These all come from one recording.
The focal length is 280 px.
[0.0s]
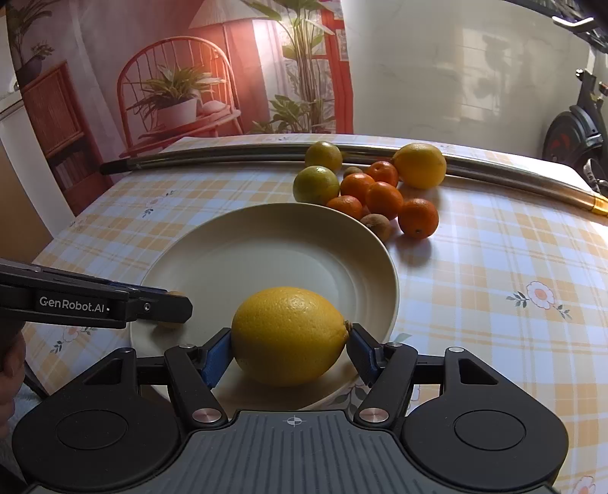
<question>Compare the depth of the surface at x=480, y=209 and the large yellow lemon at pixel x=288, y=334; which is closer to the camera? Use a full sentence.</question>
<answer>Comparing the surface at x=480, y=209 and the large yellow lemon at pixel x=288, y=334, the smaller distance from the camera belongs to the large yellow lemon at pixel x=288, y=334.</answer>
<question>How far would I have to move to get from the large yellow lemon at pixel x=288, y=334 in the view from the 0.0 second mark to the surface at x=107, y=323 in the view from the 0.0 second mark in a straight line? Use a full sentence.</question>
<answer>The estimated distance from the surface at x=107, y=323 in the view from the 0.0 second mark to the large yellow lemon at pixel x=288, y=334 in the view from the 0.0 second mark is 8.9 centimetres.</answer>
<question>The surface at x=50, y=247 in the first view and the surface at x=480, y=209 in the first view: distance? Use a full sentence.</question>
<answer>A straight line from the surface at x=50, y=247 in the first view to the surface at x=480, y=209 in the first view would be 63.9 centimetres long.</answer>
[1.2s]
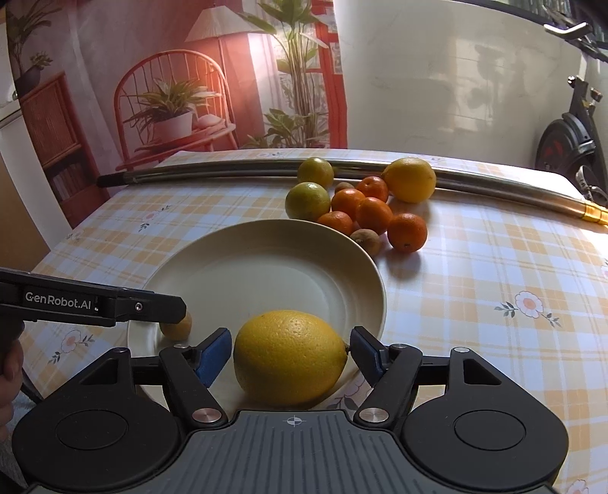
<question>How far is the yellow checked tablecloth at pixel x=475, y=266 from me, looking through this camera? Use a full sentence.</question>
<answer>Judging by eye, the yellow checked tablecloth at pixel x=475, y=266 is 22.8 centimetres from the camera.</answer>
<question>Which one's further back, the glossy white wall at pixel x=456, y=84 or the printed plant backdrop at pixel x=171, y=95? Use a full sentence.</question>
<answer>Of the glossy white wall at pixel x=456, y=84 and the printed plant backdrop at pixel x=171, y=95, the one with the larger depth is the glossy white wall.</answer>
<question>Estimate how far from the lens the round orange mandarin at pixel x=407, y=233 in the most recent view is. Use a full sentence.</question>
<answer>The estimated depth of the round orange mandarin at pixel x=407, y=233 in the most recent view from the camera is 23.7 centimetres.</answer>
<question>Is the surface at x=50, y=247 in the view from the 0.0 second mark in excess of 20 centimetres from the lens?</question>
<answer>yes</answer>
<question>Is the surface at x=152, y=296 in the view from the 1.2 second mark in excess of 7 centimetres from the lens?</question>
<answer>yes</answer>
